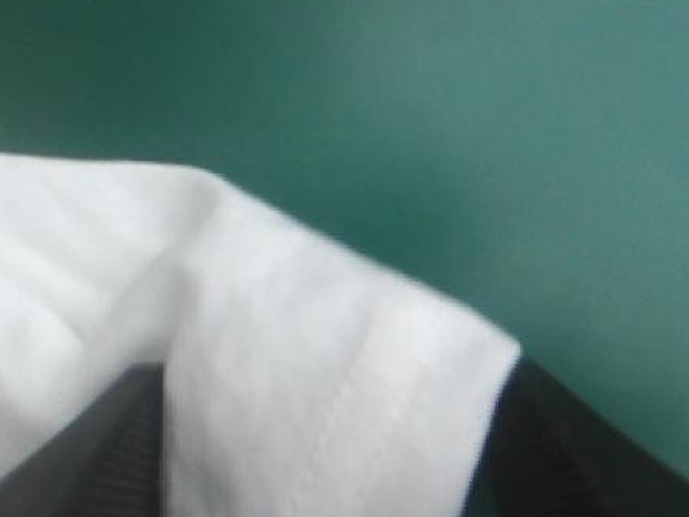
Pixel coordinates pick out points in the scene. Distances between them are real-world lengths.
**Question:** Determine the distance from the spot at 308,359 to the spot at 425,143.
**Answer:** 0.043 m

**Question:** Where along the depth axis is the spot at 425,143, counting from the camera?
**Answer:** 0.125 m

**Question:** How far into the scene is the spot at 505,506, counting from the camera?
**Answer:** 0.117 m

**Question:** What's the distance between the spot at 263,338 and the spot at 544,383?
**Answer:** 0.040 m

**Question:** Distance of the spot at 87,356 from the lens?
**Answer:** 0.115 m

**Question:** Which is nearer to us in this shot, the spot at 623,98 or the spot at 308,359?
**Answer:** the spot at 308,359

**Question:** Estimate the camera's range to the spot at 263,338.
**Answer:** 0.105 m

